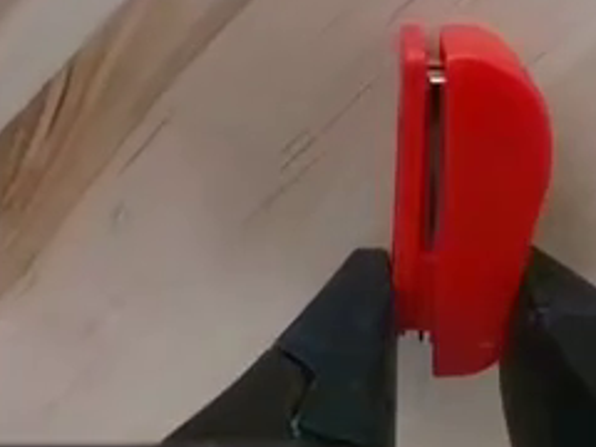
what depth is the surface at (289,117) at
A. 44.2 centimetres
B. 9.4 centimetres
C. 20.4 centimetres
B
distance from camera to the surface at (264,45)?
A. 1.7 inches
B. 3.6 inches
B
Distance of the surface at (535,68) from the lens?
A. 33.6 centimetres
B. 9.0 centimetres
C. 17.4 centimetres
B
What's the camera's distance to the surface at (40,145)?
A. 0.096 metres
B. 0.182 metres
A
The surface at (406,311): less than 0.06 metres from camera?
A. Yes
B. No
B
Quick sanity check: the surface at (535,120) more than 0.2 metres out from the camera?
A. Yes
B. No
B
